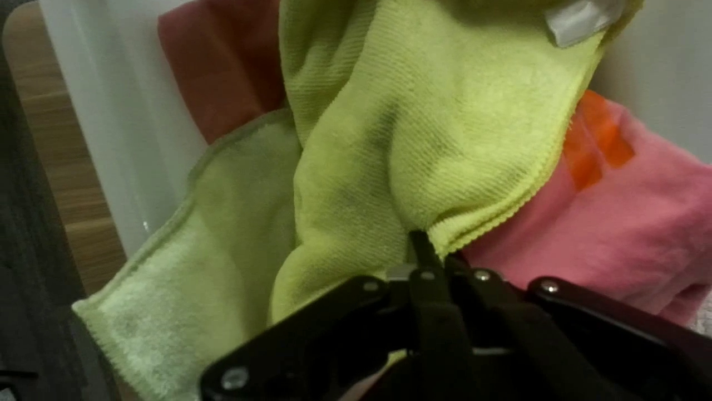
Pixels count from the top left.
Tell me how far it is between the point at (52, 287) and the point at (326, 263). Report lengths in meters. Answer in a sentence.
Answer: The segment joining the point at (52, 287) and the point at (326, 263) has a length of 1.609 m.
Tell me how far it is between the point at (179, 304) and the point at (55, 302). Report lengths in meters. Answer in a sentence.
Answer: The segment joining the point at (179, 304) and the point at (55, 302) has a length of 1.579 m.
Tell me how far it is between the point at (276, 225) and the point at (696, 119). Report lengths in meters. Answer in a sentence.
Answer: The segment joining the point at (276, 225) and the point at (696, 119) has a length of 0.198 m.
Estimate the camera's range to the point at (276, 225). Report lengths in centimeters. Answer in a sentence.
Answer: Looking through the camera, the point at (276, 225) is about 21.5 cm away.
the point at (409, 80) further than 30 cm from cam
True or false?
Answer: false
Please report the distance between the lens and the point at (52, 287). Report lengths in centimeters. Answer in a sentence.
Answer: In this image, the depth of the point at (52, 287) is roughly 138.0 cm.
